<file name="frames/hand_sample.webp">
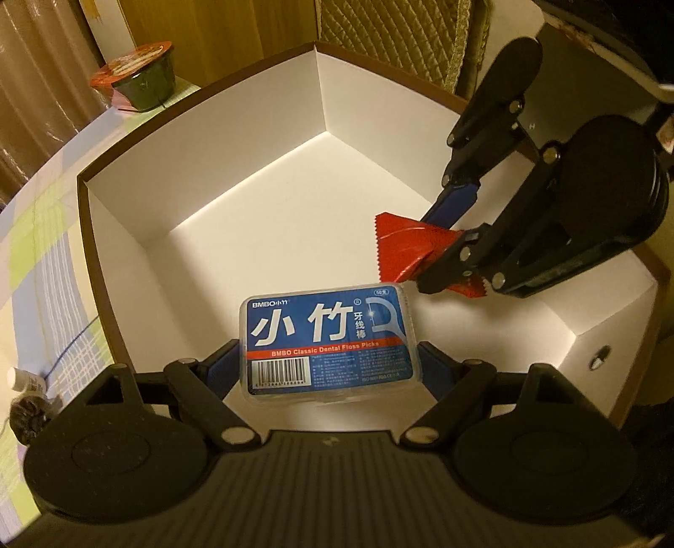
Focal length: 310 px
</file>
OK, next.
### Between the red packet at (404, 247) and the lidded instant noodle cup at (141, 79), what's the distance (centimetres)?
47.7 cm

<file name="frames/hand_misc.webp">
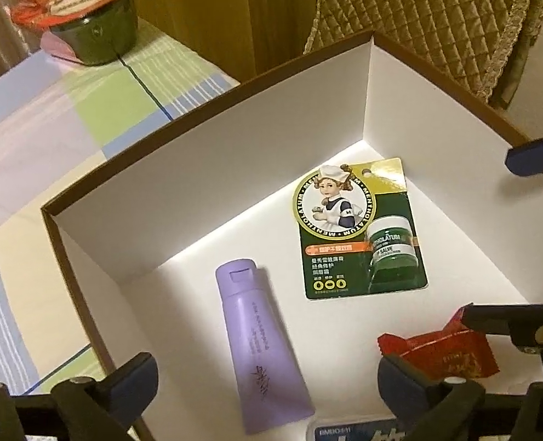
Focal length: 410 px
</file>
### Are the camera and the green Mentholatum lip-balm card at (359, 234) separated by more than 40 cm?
Nope

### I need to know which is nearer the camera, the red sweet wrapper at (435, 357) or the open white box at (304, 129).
The red sweet wrapper

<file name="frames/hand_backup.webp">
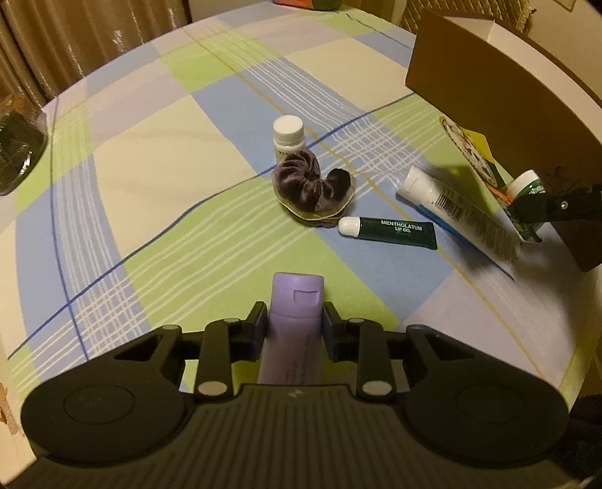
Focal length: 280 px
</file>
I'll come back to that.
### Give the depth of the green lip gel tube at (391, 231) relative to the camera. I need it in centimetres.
20.8 cm

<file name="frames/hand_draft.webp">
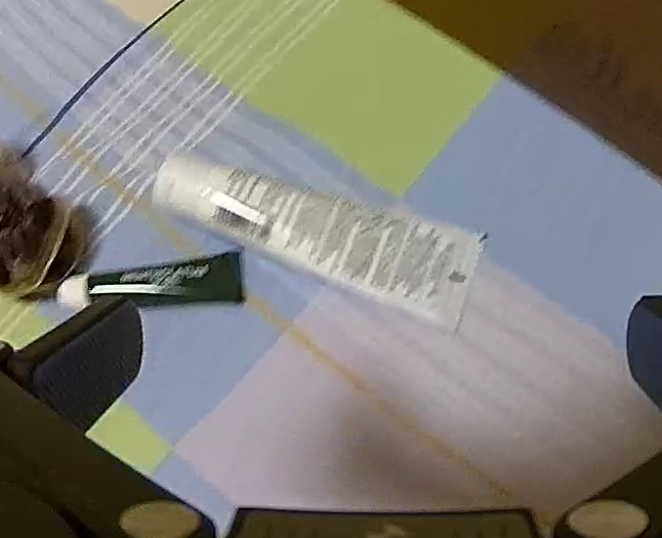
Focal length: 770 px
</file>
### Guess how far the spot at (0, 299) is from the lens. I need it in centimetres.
34.8 cm

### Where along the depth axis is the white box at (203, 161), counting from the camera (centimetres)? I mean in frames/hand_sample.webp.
26.1 cm

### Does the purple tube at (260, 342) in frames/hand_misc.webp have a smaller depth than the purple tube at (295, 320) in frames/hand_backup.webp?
Nope

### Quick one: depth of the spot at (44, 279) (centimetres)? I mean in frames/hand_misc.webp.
31.0 cm

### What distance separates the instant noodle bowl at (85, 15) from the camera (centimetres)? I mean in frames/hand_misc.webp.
37.4 cm

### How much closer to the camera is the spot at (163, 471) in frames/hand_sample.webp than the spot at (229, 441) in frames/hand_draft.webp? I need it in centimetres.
26.4 cm

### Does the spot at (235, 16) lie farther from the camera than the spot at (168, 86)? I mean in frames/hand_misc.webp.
Yep

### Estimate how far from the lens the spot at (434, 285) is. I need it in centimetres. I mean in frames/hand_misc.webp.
27.8 cm

